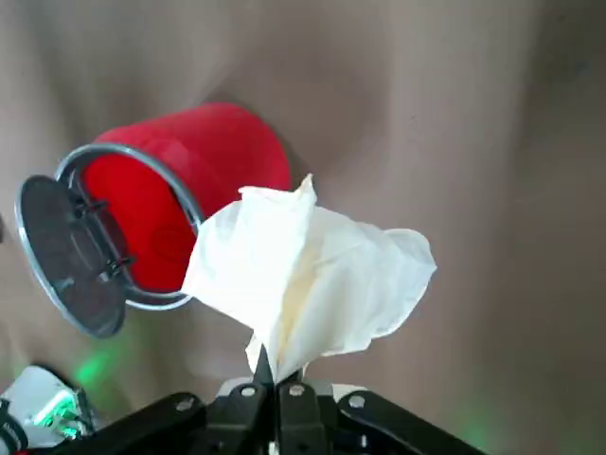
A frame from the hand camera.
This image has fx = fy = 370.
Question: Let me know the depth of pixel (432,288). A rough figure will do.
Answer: About 49 centimeters.

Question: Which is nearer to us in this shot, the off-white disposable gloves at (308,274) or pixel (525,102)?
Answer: That's the off-white disposable gloves at (308,274).

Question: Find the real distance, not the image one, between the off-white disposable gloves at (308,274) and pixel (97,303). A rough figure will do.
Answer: About 26 centimeters, straight-line.

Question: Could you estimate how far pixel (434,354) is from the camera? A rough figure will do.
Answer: It's about 53 centimeters away.

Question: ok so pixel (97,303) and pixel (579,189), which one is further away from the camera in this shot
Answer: Probably pixel (579,189).

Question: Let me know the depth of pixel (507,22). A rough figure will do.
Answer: 35 centimeters.

